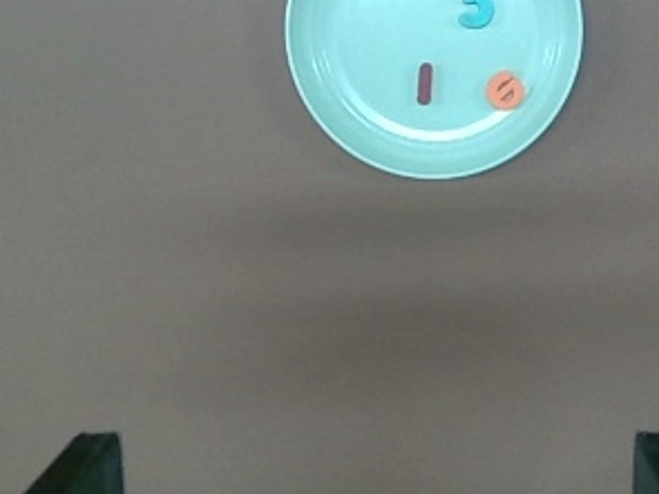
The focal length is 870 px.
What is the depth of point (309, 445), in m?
0.65
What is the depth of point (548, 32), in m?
0.58
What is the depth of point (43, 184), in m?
0.62
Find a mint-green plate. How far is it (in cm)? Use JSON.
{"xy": [376, 12], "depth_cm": 59.1}
